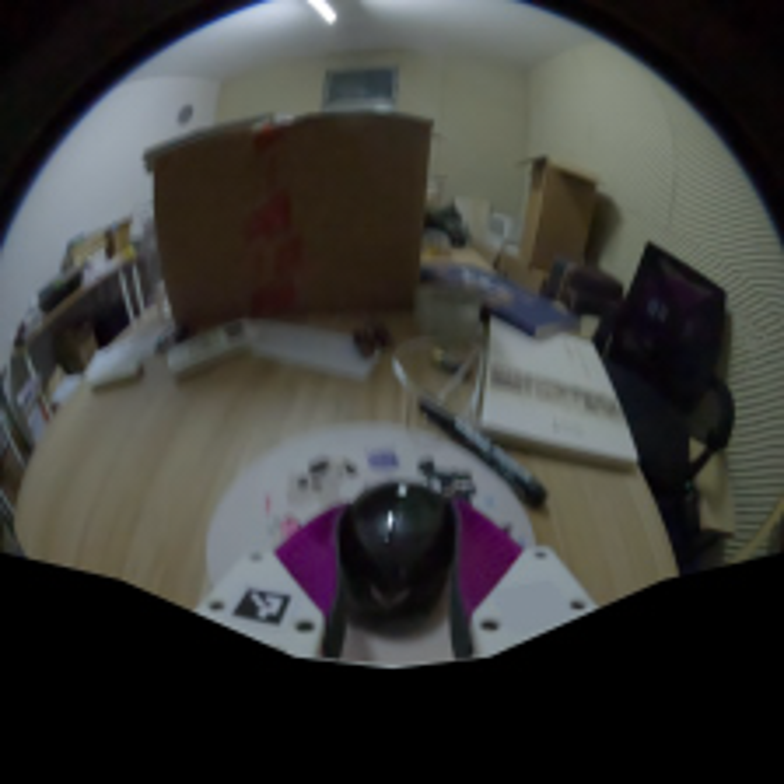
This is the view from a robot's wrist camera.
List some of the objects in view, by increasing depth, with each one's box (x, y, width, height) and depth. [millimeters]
1. round white mat: [206, 424, 330, 160]; 209 mm
2. black marker pen: [420, 399, 126, 109]; 213 mm
3. white book: [480, 318, 157, 148]; 297 mm
4. brown cardboard box: [147, 112, 283, 217]; 349 mm
5. white power strip: [168, 322, 80, 56]; 358 mm
6. white power strip: [248, 318, 130, 64]; 372 mm
7. blue book: [420, 262, 158, 78]; 471 mm
8. brown cardboard box: [511, 158, 87, 126]; 1410 mm

